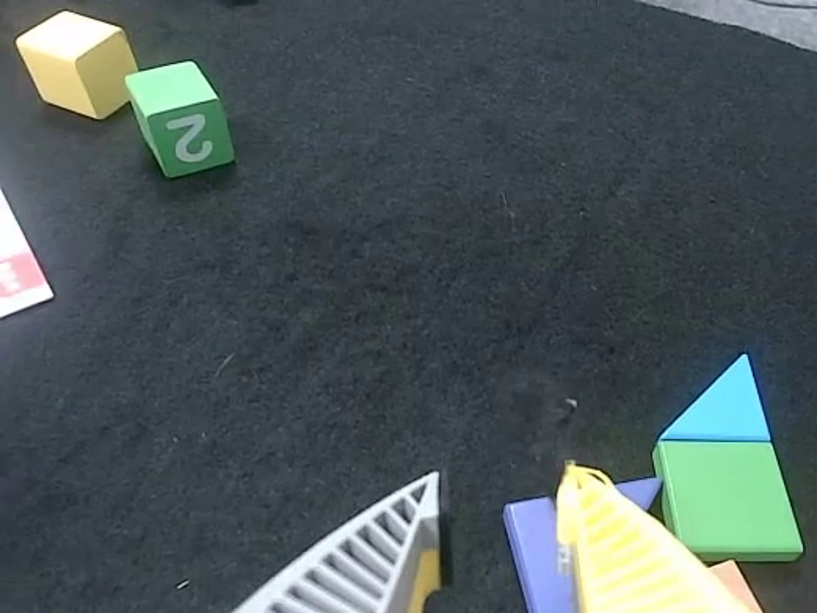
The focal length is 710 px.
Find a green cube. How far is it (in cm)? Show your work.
Pixel: (176, 102)
Opposite edges: (165, 67), (196, 172)
Span in the image = √((196 − 165)² + (172 − 67)²) = 109 px
Physical span ≈ 4.0 cm
Depth = focal length × physical span / span in the image = 710 × 4.0 / 109 = 26.1 cm
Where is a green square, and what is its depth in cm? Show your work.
Pixel: (726, 505)
Opposite edges: (664, 500), (787, 500)
Span in the image = 787 − 664 = 123 px
Physical span ≈ 3.5 cm
Depth = focal length × physical span / span in the image = 710 × 3.5 / 123 = 20.2 cm
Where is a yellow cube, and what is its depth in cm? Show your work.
Pixel: (79, 55)
Opposite edges: (36, 87), (128, 43)
Span in the image = √((128 − 36)² + (87 − 43)²) = 102 px
Physical span ≈ 4.2 cm
Depth = focal length × physical span / span in the image = 710 × 4.2 / 102 = 29.2 cm
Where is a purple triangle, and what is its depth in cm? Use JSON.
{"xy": [530, 521], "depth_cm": 18.9}
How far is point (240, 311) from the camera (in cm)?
23.6
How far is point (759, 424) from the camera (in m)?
0.21
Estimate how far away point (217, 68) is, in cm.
31.7
